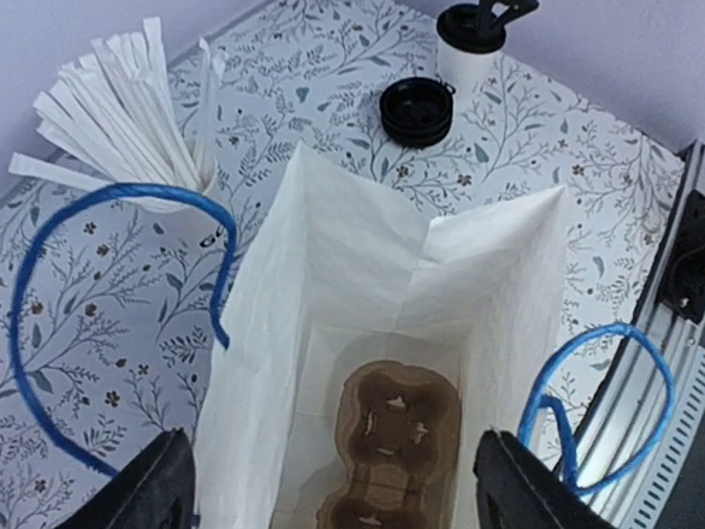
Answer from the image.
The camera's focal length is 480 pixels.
Prompt: Work out whether the brown cup carrier or the black lid at (415, 106) is the more distant one.
Response: The black lid, by depth.

Prompt: Estimate the black lid at (415, 106)'s real width, not how big it looks in the image.
Response: 85 millimetres or so.

